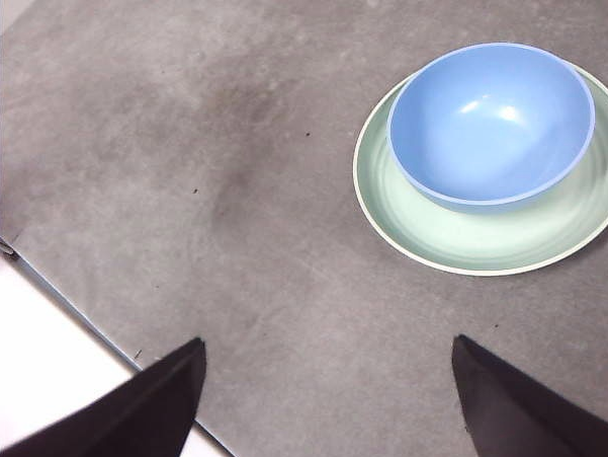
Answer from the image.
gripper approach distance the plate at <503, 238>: 21.2 cm
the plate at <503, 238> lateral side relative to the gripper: right
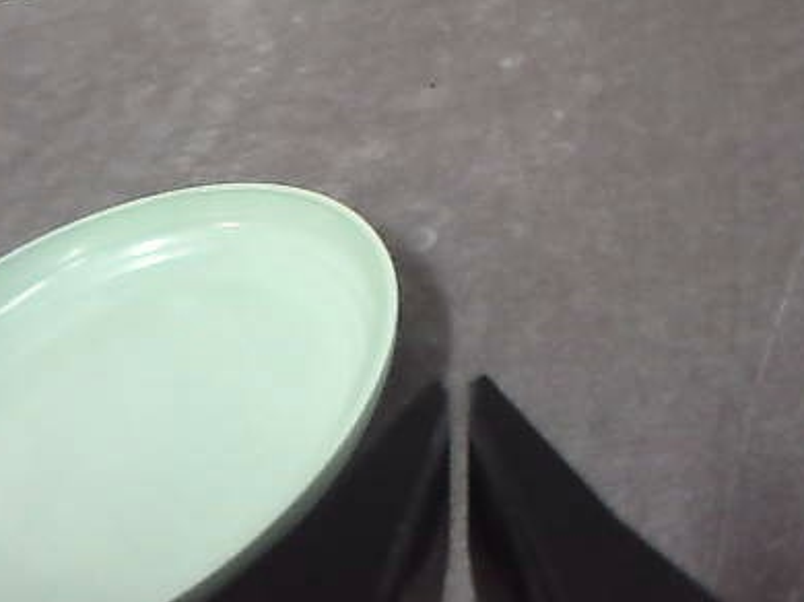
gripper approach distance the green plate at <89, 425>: 15.7 cm
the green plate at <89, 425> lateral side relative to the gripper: left
